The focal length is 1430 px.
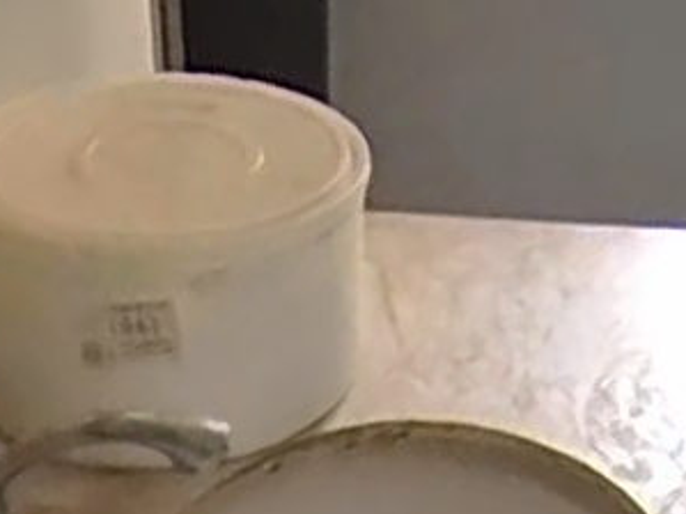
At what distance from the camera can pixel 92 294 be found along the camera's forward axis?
79.6 centimetres

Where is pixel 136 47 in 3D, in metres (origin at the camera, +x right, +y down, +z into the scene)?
(-0.193, -0.196, 1.363)

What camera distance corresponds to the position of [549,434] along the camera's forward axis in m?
0.883

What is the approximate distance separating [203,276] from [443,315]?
0.274 meters

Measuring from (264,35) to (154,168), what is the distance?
170.0 cm

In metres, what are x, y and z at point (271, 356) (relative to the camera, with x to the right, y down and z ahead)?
(-0.041, 0.058, 0.841)

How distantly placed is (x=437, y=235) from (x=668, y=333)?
21.2 cm

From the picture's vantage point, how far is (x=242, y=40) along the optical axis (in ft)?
8.281

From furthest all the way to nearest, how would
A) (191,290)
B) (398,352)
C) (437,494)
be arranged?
1. (398,352)
2. (437,494)
3. (191,290)

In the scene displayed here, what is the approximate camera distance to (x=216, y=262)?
0.792 metres

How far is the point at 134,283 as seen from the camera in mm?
789

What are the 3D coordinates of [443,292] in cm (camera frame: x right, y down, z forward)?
(7.4, 2.6, 105.4)

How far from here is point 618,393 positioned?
921mm

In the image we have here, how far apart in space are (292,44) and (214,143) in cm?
168.4

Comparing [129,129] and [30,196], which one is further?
[129,129]

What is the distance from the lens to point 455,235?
113.6cm

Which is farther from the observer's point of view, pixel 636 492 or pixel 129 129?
pixel 129 129

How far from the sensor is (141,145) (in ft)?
2.965

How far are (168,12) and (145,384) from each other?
0.680 meters

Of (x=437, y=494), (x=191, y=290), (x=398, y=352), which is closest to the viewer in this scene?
(x=191, y=290)

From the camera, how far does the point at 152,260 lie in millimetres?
785

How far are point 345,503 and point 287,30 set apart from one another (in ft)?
5.713
